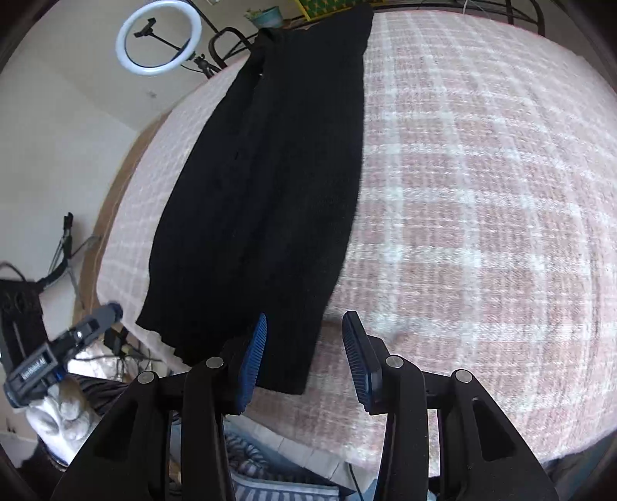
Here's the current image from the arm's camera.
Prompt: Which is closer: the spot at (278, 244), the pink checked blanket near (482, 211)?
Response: The pink checked blanket near (482, 211).

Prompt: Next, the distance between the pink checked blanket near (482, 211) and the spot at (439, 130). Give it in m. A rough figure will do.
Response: 0.07 m.

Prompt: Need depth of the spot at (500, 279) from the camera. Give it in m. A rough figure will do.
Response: 0.09 m.

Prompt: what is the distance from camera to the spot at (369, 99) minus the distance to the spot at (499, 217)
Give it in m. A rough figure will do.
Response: 0.07 m.

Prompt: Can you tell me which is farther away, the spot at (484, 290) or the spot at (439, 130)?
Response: The spot at (439, 130).

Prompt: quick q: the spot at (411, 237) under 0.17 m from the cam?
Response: Yes.

